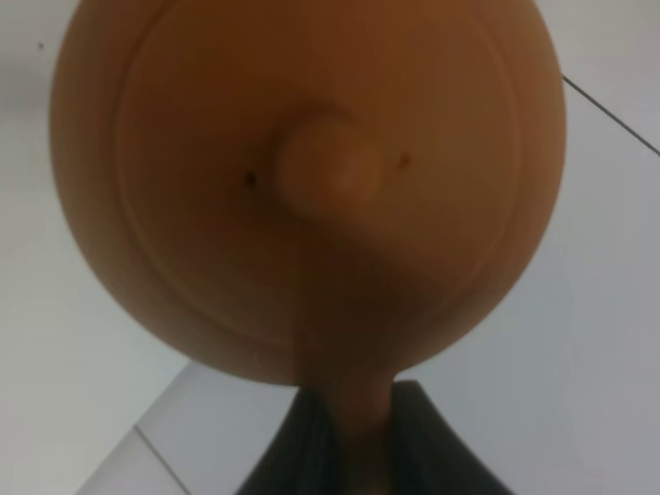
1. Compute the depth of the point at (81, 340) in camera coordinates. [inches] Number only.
11.0
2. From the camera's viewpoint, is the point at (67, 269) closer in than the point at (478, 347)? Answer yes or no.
Yes.
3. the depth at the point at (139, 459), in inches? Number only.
18.2
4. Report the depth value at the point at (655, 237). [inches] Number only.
16.0
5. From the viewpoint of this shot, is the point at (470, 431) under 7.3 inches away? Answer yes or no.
No.
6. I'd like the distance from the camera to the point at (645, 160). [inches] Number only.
15.7
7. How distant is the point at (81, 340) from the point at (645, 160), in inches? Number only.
13.4
